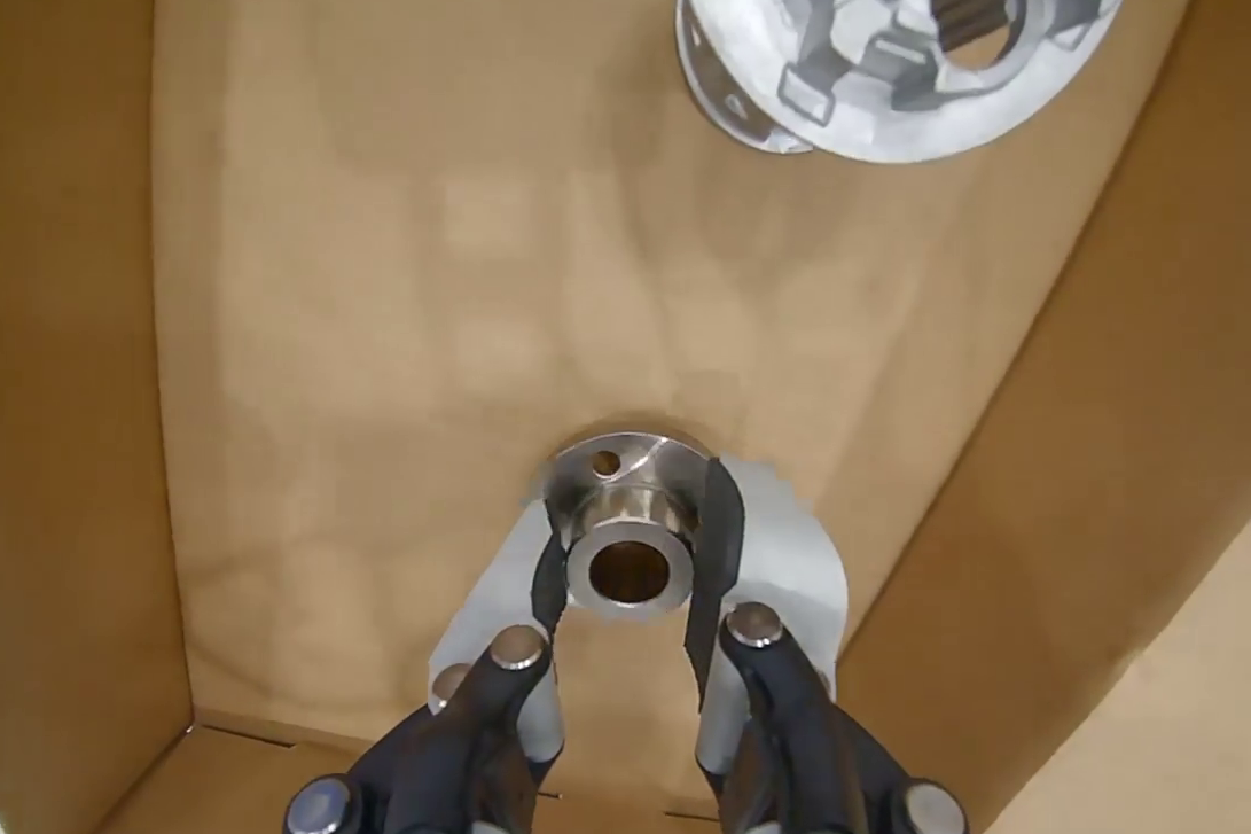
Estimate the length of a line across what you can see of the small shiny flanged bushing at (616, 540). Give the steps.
Real size ≈ 4.3 cm
Opposite edges: (607, 616), (631, 432)
Size in the image = √((631 − 607)² + (616 − 432)²) = 186 px
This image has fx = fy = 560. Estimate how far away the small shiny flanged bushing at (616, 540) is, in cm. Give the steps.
Depth = focal length × real size / size in the image = 560 × 4.3 / 186 = 12.9 cm
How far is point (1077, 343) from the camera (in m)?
0.12
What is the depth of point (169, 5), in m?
0.10
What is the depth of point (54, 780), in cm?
12.4
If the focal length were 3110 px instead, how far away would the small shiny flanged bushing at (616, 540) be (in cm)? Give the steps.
Depth = focal length × real size / size in the image = 3110 × 4.3 / 186 = 71.9 cm
